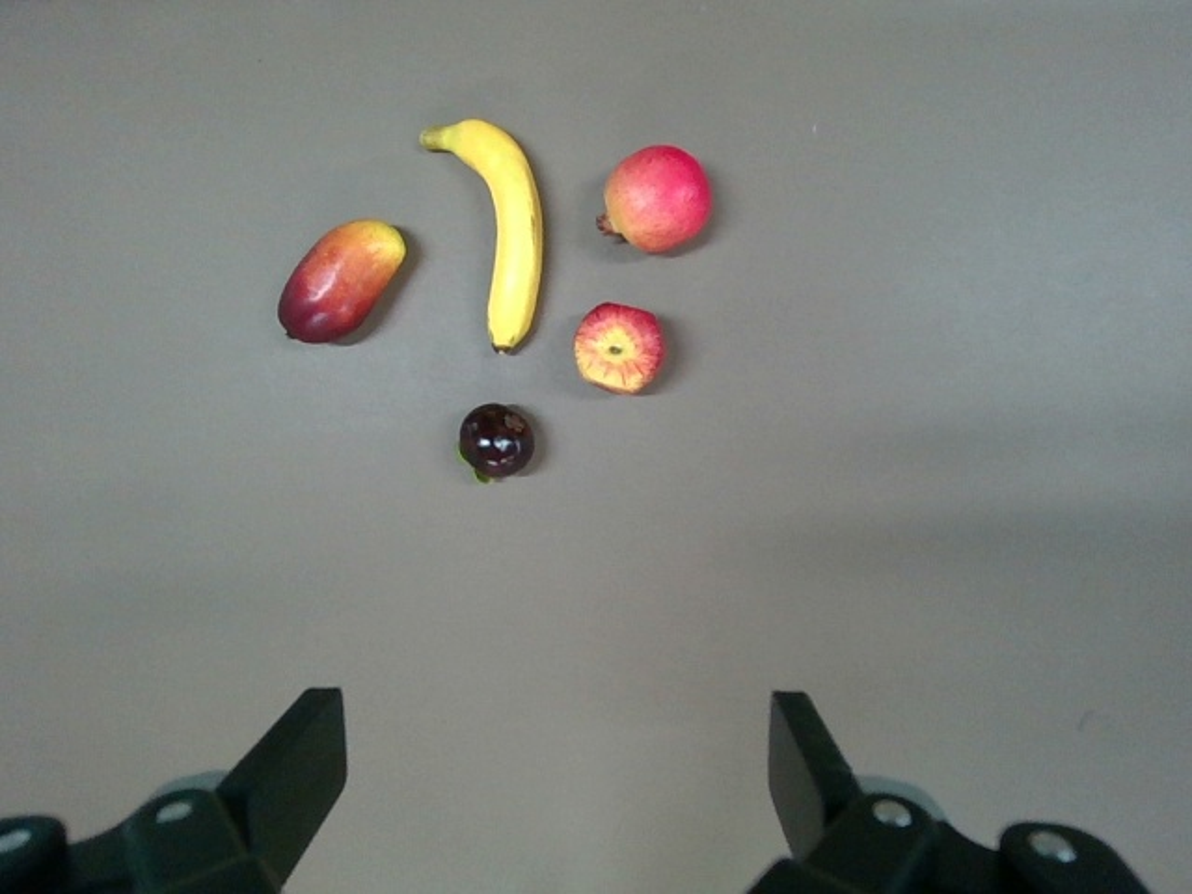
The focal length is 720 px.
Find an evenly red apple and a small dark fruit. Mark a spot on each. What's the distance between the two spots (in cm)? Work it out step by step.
Evenly red apple: at (619, 336), depth ≈ 53.8 cm
Small dark fruit: at (494, 433), depth ≈ 56.8 cm
Gap in the image plane ≈ 12.0 cm
Depth gap = 56.8 − 53.8 = 3.0 cm
Distance = √(gap in the image plane² + depth gap²) = √(12.0² + 3.0²) = 12.4 cm
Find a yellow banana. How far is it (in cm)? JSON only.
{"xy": [474, 140], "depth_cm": 56.4}
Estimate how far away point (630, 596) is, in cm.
62.4
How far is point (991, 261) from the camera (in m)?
0.558
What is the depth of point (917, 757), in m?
0.613
